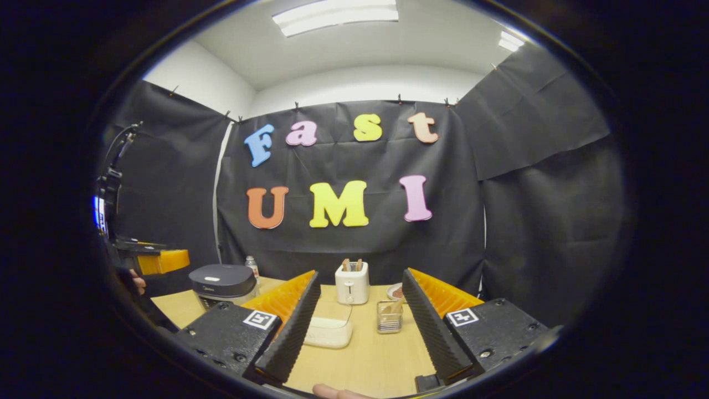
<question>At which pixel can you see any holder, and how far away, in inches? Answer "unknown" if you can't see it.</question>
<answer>389,317, 15.9 in</answer>
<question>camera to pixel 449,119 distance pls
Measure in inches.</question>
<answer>approx. 42.8 in</answer>
